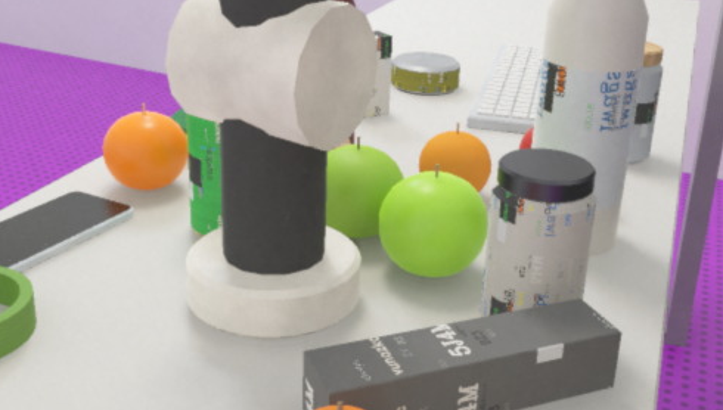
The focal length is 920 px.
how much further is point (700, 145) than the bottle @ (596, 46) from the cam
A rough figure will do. 1343mm
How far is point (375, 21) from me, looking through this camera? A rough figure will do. 1479mm
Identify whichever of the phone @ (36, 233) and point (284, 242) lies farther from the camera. The phone @ (36, 233)
